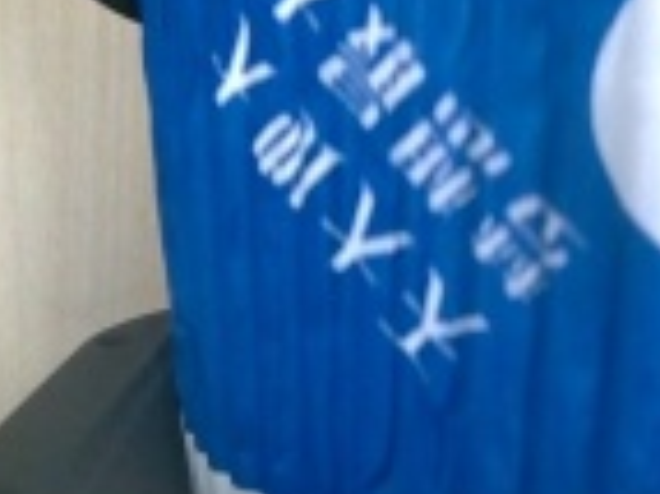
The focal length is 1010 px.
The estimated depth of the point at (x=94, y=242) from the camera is 207 millimeters.
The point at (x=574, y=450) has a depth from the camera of 59 millimeters.
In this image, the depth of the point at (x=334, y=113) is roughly 61 millimeters.
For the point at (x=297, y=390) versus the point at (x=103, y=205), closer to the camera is the point at (x=297, y=390).
